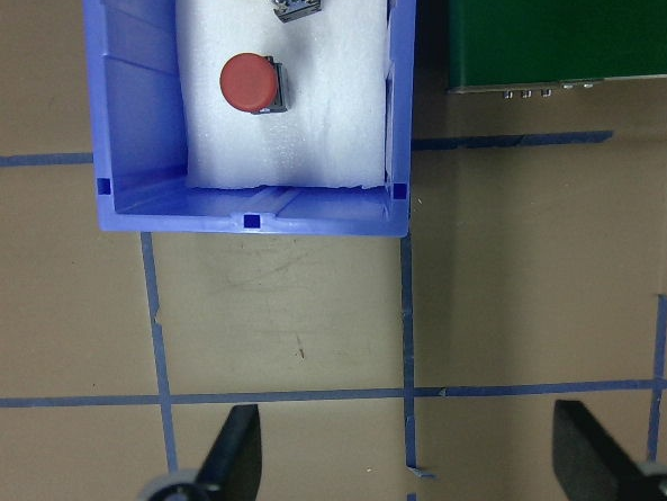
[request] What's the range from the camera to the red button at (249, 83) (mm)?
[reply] 347 millimeters
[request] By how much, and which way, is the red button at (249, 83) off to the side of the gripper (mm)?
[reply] 90 millimeters left
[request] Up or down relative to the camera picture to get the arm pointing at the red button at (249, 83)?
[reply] Up
